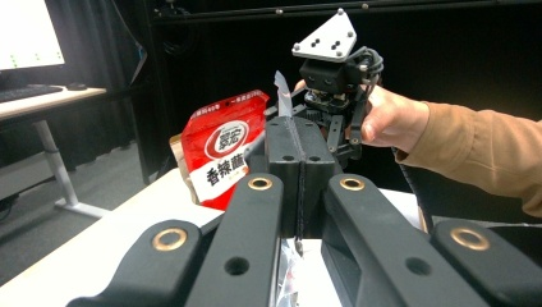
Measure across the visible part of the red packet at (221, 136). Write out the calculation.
True size ~ 16.8 cm
Endpoints: (198, 196), (237, 96)
Size in pixels = sqrt((237 - 198)**2 + (196 - 96)**2) = 107 px
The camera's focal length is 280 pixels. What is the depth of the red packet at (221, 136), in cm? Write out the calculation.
Depth = focal length * true size / size in pixels = 280 * 16.8 / 107 = 44.0 cm
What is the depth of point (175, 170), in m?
0.716
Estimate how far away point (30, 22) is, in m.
1.465
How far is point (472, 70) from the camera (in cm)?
84.5
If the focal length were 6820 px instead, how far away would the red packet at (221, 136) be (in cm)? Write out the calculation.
Depth = focal length * true size / size in pixels = 6820 * 16.8 / 107 = 1070.8 cm
